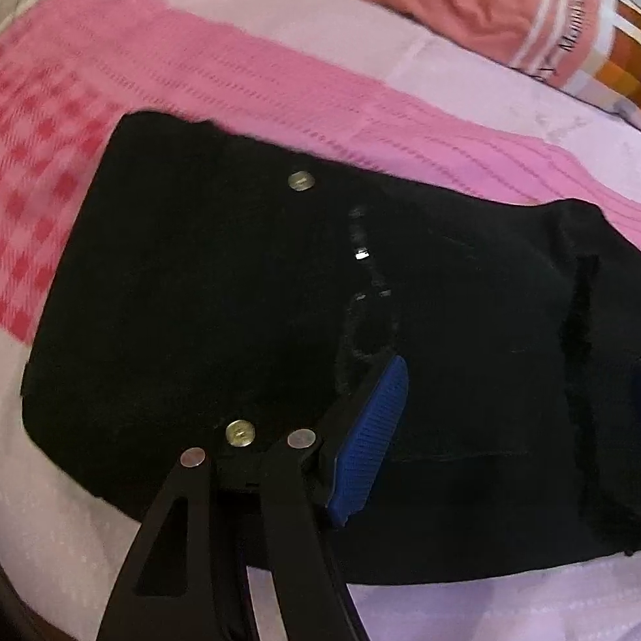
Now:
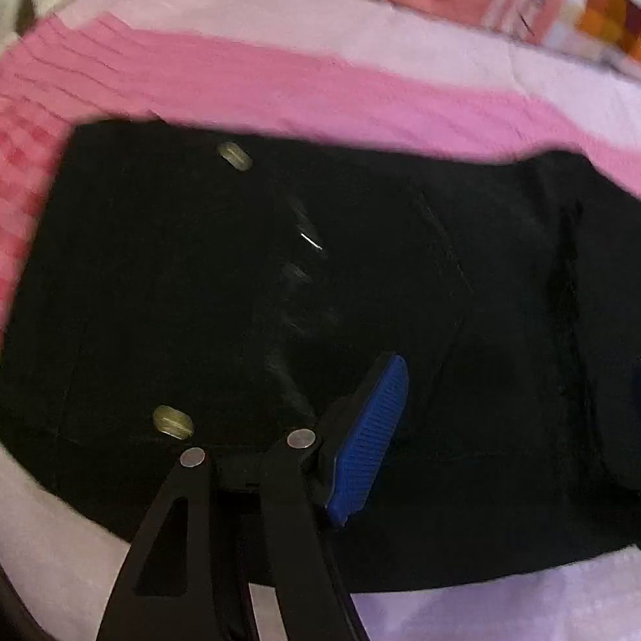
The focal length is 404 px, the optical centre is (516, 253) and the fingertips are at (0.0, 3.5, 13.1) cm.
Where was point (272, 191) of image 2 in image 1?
[316, 211]
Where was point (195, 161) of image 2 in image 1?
[242, 170]
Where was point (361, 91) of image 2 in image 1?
[401, 120]
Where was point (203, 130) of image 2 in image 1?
[254, 139]
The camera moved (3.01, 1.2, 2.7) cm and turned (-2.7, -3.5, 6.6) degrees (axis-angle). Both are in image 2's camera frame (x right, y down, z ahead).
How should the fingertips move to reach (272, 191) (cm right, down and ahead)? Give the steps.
In image 1: (316, 211)
Lens distortion: too large to triangulate
Estimated depth ≈ 14.9 cm
Right of the camera ≈ -10.5 cm
Down from the camera ≈ -2.7 cm
From the fingertips = (right, down, depth) − fingertips = (-10.5, -2.7, 14.9) − (0.0, 3.5, 13.1) = (-10.5, -6.2, 1.8) cm
If I closed now, would that point be between the fingertips? no
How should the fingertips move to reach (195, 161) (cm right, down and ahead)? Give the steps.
In image 1: (242, 170)
Lens distortion: too large to triangulate
Estimated depth ≈ 12.9 cm
Right of the camera ≈ -13.8 cm
Down from the camera ≈ -4.0 cm
From the fingertips = (right, down, depth) − fingertips = (-13.8, -4.0, 12.9) − (0.0, 3.5, 13.1) = (-13.8, -7.5, -0.2) cm
If I closed now, would that point be between the fingertips? no
